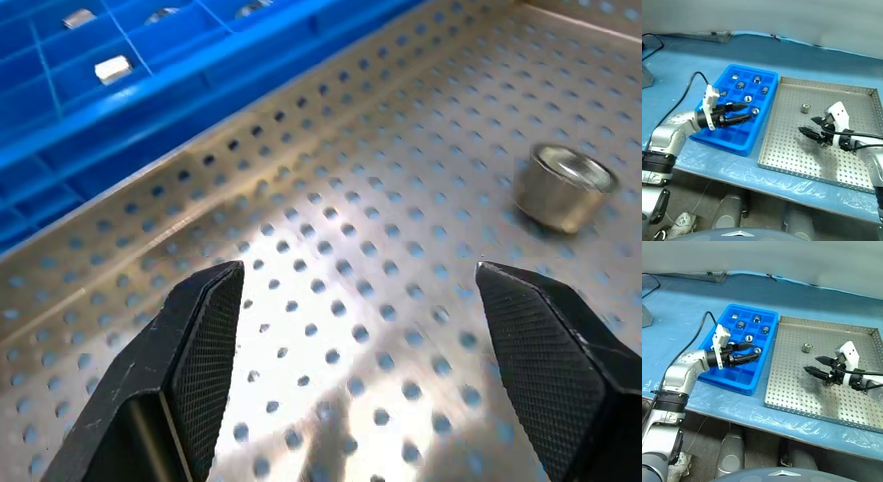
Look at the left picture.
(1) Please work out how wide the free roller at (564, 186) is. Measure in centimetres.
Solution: 3.1 cm
